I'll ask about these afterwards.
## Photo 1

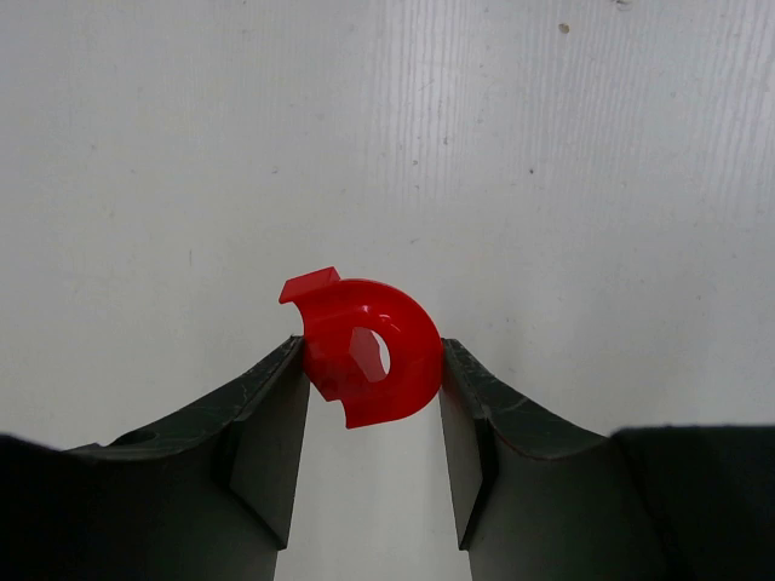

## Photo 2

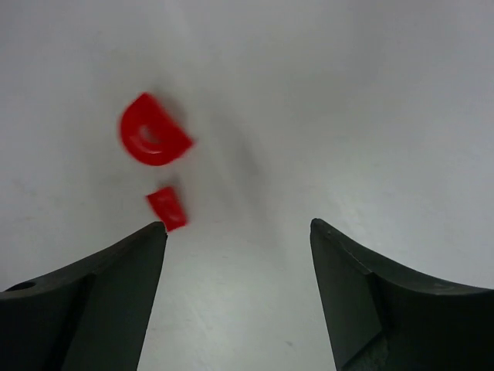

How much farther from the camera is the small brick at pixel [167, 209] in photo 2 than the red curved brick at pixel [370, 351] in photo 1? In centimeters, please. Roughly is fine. 9 cm
